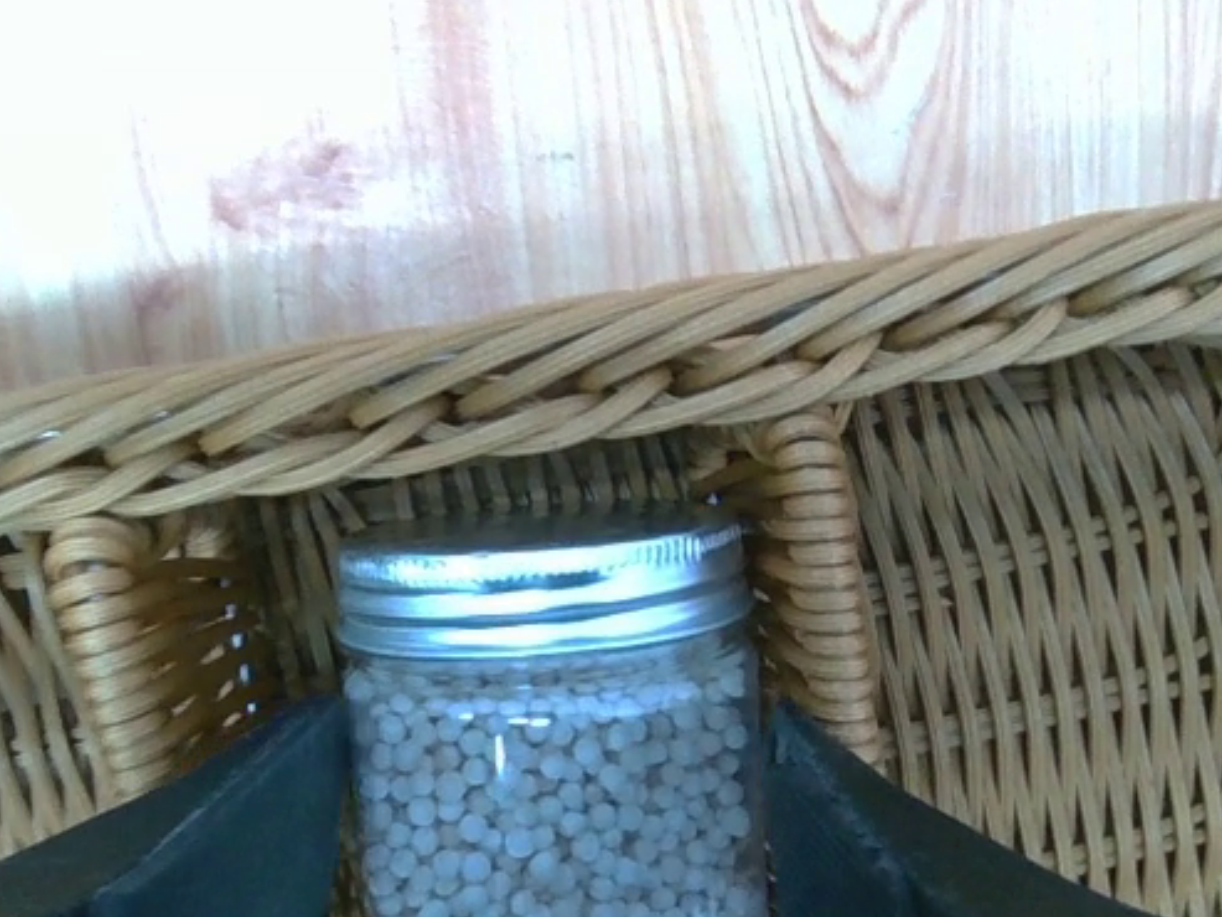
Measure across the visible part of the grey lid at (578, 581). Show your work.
Actual size ≈ 5.1 cm
Edges: (338, 598), (741, 570)
Apparent size = sqrt((741 - 338)^2 + (598 - 570)^2) = 404 px
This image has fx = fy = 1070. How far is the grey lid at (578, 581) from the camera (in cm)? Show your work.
Distance = focal length * actual size / apparent size = 1070 * 5.1 / 404 = 13.5 cm
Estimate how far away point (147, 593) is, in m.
0.134
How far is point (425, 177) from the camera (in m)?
0.180
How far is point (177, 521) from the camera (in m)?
0.137
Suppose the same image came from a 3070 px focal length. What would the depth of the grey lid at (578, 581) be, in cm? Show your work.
Distance = focal length * actual size / apparent size = 3070 * 5.1 / 404 = 38.8 cm
